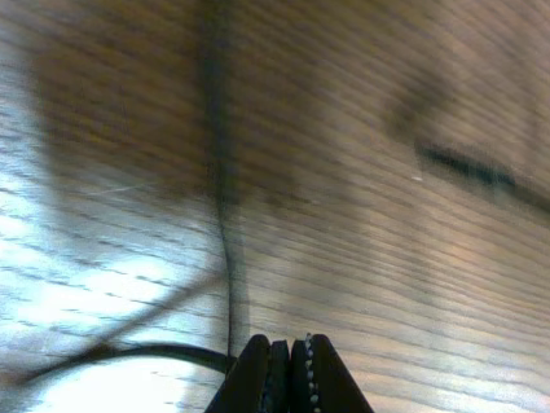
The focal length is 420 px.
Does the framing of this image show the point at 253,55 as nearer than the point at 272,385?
No

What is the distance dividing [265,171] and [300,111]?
0.76 inches

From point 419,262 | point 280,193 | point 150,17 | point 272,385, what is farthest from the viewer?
point 419,262

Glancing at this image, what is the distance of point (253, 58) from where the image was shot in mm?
108

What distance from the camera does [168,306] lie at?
4.90 inches

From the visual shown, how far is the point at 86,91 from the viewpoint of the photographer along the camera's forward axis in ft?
0.325

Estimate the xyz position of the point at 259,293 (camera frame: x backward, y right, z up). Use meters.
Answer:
(-0.133, -0.005, -0.027)

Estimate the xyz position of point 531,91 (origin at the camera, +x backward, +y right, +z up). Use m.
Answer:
(-0.139, 0.087, 0.039)

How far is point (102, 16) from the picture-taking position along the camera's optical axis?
0.311 feet

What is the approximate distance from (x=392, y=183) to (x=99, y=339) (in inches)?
3.95

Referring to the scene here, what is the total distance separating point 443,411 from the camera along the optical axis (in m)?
0.185

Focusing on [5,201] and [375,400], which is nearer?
[5,201]

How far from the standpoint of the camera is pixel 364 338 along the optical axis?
15.4 centimetres

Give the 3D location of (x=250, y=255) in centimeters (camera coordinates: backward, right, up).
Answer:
(-12.7, -0.7, -1.5)

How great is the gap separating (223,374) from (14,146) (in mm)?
91

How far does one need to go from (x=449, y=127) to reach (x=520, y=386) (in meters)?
0.146

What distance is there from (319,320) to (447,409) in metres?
0.092

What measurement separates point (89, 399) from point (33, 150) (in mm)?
76

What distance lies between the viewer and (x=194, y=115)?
108 mm

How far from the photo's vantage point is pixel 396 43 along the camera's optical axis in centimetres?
11.9

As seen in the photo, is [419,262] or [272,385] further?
[419,262]

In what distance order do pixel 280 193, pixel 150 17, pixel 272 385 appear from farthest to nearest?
pixel 280 193 > pixel 150 17 > pixel 272 385

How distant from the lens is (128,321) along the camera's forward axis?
0.401 ft
